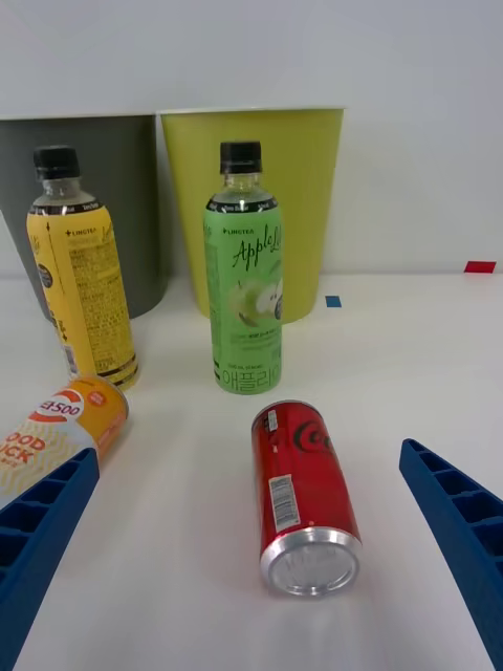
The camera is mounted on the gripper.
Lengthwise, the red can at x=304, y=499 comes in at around 10.8 cm.
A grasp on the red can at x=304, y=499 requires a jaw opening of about 4.7 cm.
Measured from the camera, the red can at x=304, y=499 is 20.1 cm away.
